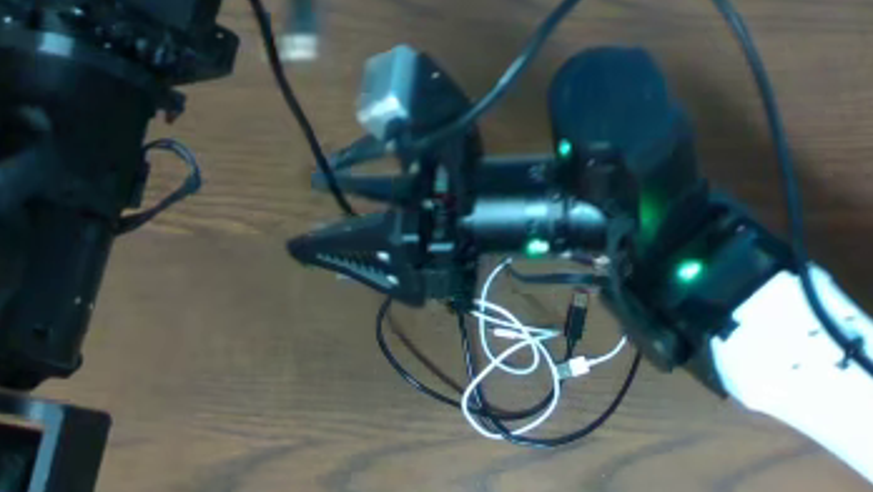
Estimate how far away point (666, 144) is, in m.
0.520
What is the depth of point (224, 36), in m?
0.367
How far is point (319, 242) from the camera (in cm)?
62.7
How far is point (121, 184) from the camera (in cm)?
37.5
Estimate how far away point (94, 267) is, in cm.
36.9
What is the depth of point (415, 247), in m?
0.595
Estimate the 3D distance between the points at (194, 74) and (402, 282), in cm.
25.7
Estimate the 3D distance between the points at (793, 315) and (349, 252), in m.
0.247
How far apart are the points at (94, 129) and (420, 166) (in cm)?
26.2
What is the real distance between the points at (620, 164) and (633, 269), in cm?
7.3
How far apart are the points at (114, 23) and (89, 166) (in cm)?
4.5
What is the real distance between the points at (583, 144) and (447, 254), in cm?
10.1
